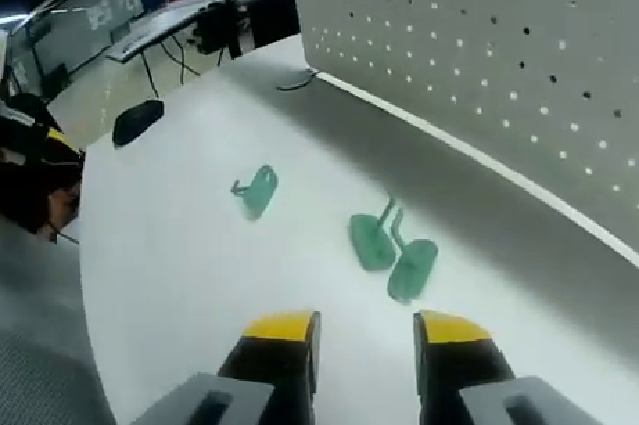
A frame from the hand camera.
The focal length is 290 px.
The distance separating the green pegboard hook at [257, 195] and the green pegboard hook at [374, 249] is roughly 10.7 cm.
